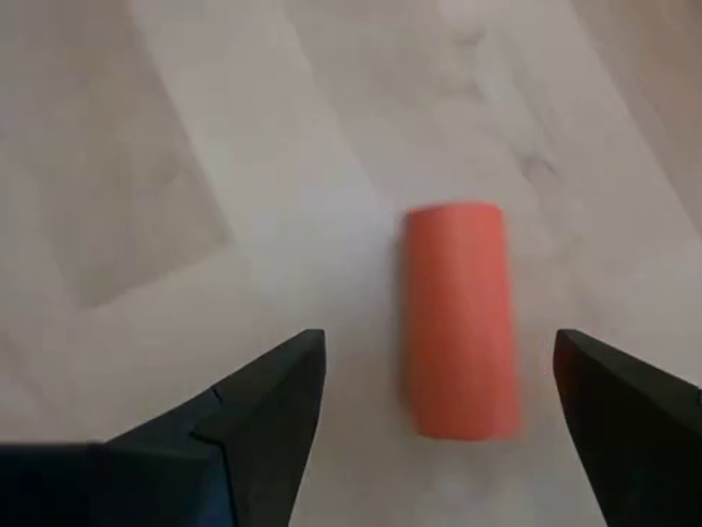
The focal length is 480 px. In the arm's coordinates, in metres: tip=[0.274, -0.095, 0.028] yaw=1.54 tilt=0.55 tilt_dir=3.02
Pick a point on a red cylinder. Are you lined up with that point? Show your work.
Red cylinder: pixel (462, 322)
Going straight down, the gripper lands at: (437, 346)
Offset right in the image ≈ 0.006 m
Offset up in the image ≈ 0.006 m
Image right, in the arm's axes = (cos(yaw), sin(yaw)) = (cos(1.54), sin(1.54)) = (0.031, 1.000)
Image up, in the arm's axes = (-sin(yaw), cos(yaw)) = (-1.000, 0.031)
Move = offset right × image right + offset up × image up = 0.006 × (0.031, 1.000) + 0.006 × (-1.000, 0.031) = (-0.006, 0.006) m
Goal = tip + move = (0.274, -0.095) + (-0.006, 0.006) = (0.268, -0.089) m
Length of the move = √((-0.006)² + 0.006²) = 0.008 m
Lined up (within 0.02 m)? 0.008 < 0.02, so yes
